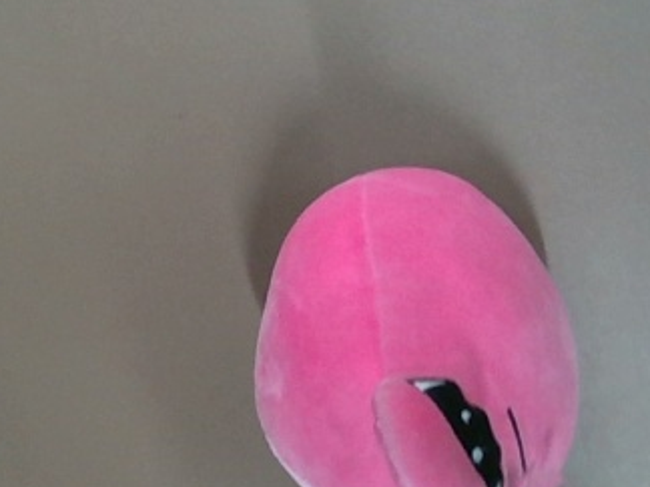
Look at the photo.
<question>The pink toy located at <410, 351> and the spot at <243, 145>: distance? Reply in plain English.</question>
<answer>It's about 17.0 cm.</answer>
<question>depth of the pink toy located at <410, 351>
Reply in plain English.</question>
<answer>Somewhere near 28.9 cm.</answer>
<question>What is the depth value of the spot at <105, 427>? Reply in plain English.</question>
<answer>Maybe 48.6 cm.</answer>
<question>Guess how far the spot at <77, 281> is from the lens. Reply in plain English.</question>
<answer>Somewhere near 45.5 cm.</answer>
